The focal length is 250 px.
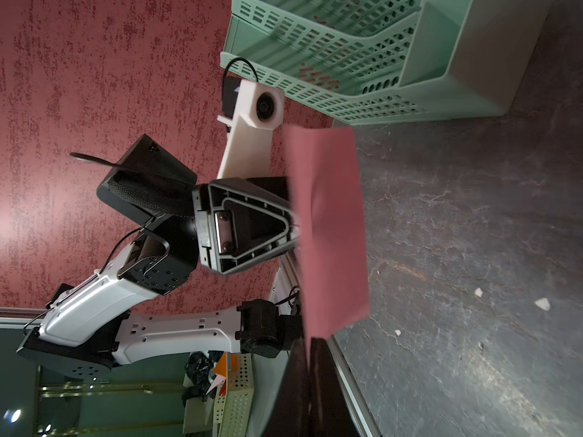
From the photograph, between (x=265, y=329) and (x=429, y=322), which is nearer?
(x=429, y=322)

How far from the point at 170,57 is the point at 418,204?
0.607 metres

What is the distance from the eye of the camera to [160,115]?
23.84 inches

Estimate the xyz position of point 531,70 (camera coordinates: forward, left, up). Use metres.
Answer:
(0.210, -0.224, 0.129)

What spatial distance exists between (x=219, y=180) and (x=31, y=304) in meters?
0.826

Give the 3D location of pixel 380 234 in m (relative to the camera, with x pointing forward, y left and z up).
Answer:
(0.371, -0.139, -0.023)

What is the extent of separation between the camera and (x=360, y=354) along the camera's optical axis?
0.364 meters

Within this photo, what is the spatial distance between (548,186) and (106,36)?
76.8 cm

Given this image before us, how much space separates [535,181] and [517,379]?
6.01 inches

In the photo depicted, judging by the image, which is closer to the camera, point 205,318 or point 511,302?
point 511,302

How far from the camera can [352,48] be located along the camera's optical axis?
14.87 inches

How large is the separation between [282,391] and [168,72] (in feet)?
2.239

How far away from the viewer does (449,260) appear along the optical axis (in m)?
0.258

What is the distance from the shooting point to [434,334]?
0.259 meters

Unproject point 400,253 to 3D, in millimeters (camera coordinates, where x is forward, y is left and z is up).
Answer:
(324, -150, -44)

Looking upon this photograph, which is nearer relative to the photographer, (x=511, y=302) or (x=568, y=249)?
(x=568, y=249)

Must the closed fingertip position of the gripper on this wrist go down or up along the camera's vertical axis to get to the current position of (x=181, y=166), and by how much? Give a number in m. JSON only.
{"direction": "up", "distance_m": 0.096}

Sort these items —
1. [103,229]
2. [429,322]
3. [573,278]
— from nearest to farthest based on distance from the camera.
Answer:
[573,278]
[429,322]
[103,229]

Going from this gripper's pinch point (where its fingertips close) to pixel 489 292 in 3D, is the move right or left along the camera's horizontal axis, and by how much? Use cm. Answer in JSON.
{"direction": "right", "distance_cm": 17.6}

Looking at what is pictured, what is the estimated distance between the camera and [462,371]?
0.742ft

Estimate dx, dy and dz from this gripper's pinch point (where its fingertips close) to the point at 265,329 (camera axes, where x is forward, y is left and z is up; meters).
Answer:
(0.359, 0.053, -0.139)

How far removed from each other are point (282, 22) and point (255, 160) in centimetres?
28.4

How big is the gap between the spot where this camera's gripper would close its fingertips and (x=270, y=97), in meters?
0.180

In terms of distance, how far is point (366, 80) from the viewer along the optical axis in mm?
476

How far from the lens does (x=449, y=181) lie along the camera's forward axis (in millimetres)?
272

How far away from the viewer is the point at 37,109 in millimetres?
552

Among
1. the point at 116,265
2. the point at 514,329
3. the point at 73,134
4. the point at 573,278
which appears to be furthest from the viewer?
the point at 73,134
